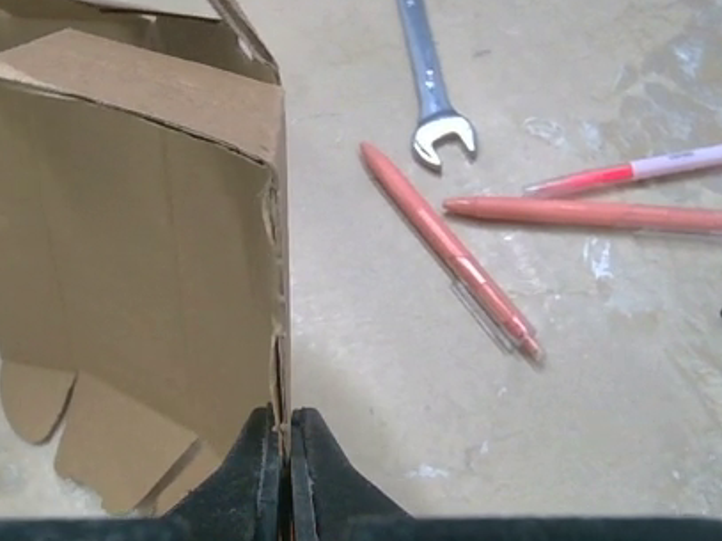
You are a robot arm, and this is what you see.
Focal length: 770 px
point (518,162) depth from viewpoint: 407 mm.
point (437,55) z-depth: 443 mm.
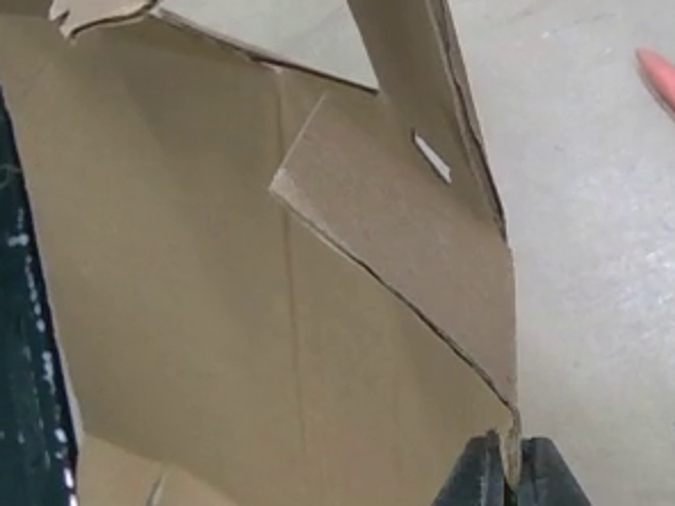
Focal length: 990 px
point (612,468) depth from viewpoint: 317 mm.
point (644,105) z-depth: 362 mm.
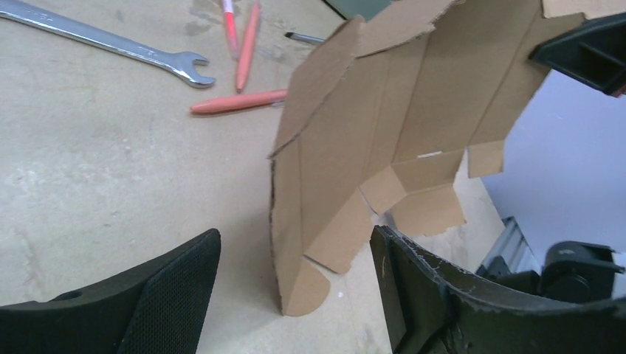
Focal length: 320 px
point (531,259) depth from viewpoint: 673 mm.
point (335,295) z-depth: 279 mm.
